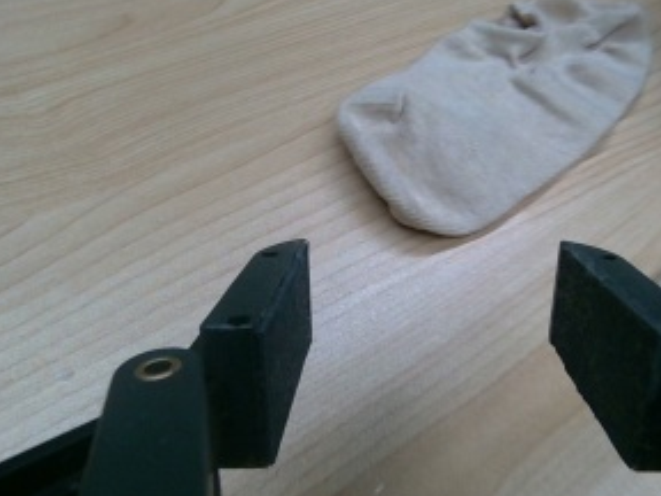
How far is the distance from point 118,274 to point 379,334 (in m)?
0.08

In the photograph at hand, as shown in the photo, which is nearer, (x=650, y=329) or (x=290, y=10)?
(x=650, y=329)

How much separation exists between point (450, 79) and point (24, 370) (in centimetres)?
18.5

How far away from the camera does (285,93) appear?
20.6 cm

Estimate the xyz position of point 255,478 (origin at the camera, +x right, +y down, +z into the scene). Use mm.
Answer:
(-18, 57, 125)

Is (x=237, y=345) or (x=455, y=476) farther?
(x=455, y=476)

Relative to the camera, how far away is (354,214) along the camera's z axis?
0.564 ft

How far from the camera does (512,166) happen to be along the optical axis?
0.610 feet

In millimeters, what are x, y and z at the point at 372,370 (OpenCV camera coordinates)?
(12, 35, 141)

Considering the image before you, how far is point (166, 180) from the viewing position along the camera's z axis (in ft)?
0.59

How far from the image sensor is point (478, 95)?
0.681 ft

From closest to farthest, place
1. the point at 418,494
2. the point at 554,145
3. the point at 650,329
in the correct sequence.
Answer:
the point at 650,329
the point at 418,494
the point at 554,145

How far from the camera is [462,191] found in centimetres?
17.7

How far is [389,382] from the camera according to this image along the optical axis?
0.14m

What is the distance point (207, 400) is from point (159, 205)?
0.12 meters

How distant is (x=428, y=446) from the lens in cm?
12.9

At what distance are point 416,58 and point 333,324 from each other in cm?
13.7

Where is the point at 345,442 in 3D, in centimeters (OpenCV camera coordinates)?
(0.4, 5.1, 13.0)

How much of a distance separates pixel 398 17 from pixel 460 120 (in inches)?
3.05

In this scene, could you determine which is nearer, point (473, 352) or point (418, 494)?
point (418, 494)

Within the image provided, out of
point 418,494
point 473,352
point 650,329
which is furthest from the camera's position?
point 473,352

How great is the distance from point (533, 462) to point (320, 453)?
5.7 centimetres

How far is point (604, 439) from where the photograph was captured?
13.0 centimetres
